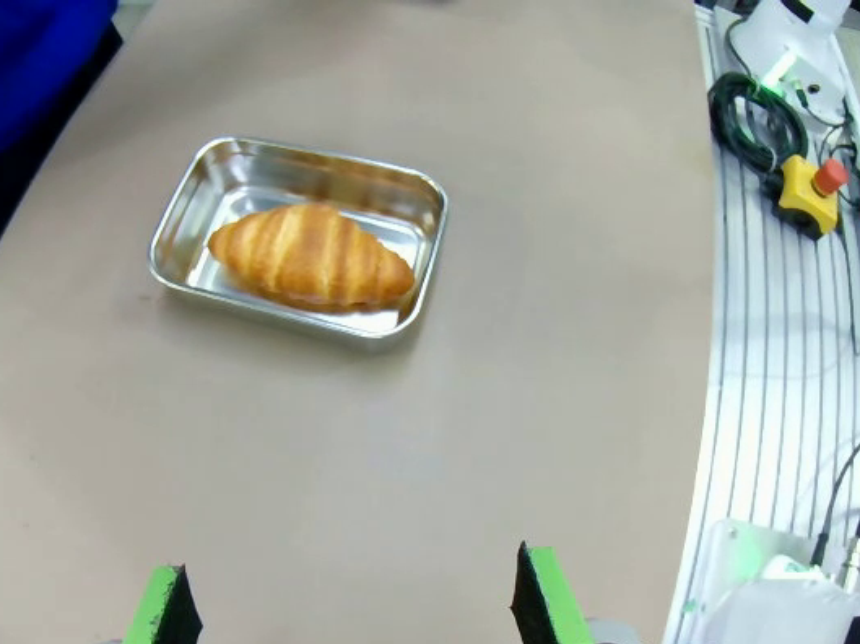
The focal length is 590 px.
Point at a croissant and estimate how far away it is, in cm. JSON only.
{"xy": [303, 256], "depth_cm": 38.9}
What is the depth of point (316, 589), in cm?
36.8
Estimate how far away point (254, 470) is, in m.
0.390
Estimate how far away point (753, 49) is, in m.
0.602
